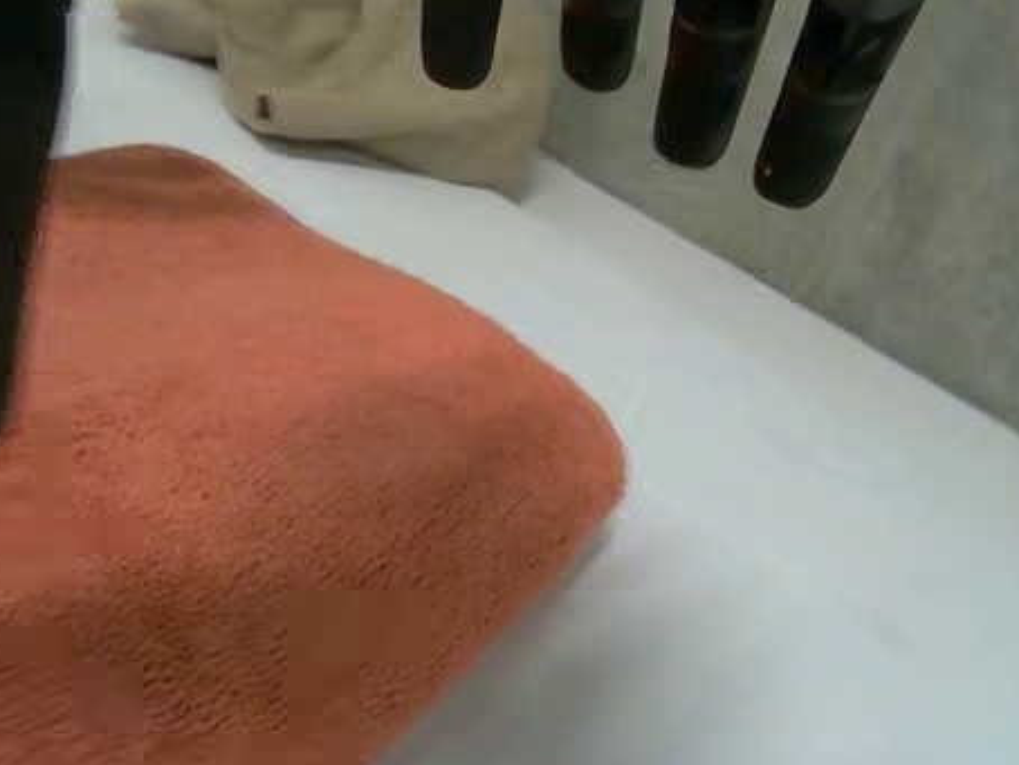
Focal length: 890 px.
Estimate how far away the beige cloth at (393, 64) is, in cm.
60.3
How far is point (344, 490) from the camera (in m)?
0.199
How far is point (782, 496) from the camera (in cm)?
36.1
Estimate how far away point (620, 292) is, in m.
0.516
